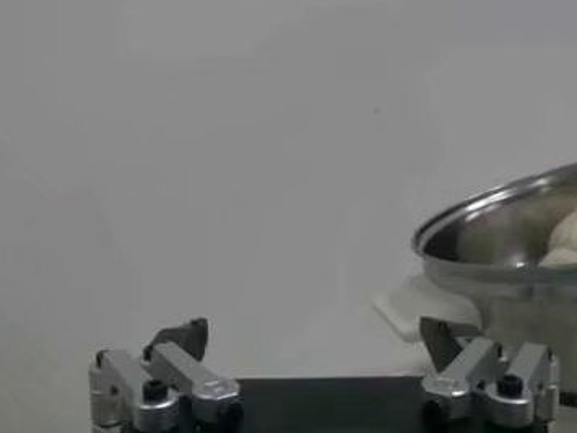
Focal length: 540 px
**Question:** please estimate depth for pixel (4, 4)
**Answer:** I'd estimate 60.5 centimetres.

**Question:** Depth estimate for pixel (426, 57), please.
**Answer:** It's roughly 64.1 centimetres from the lens.

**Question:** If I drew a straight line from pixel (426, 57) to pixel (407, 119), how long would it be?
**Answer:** Looks like 7.7 centimetres.

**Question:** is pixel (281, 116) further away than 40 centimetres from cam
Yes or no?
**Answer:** yes

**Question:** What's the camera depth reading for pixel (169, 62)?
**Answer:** Close to 62.5 centimetres.

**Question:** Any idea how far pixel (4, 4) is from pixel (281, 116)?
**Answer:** It comes to 34.6 centimetres.

